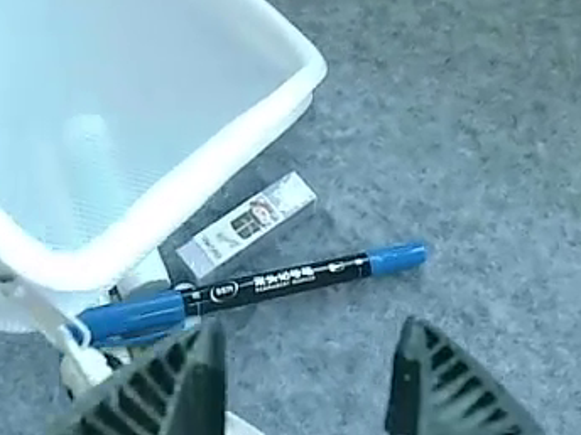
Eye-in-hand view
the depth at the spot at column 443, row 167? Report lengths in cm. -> 33.7 cm.
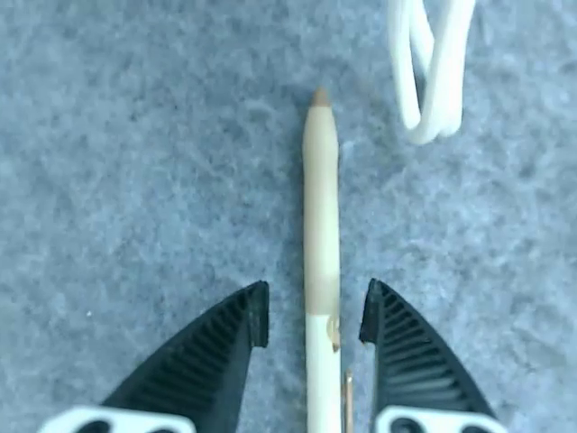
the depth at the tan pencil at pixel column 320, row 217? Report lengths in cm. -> 12.4 cm.
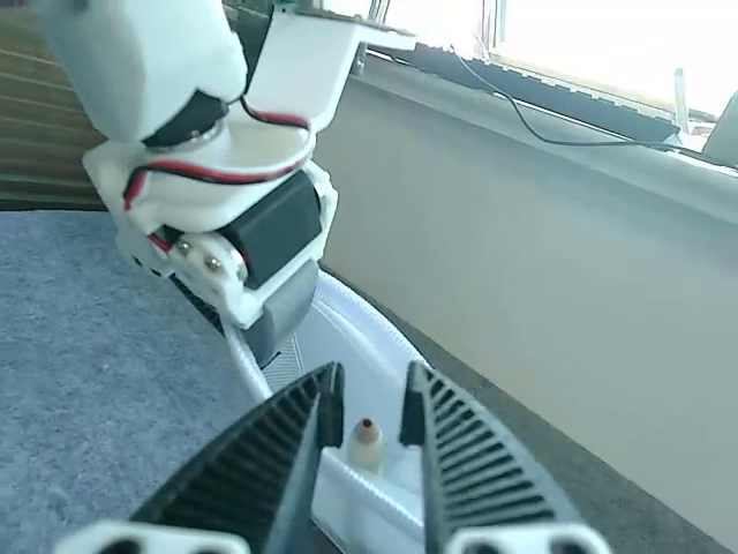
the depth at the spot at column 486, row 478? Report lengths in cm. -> 8.8 cm.
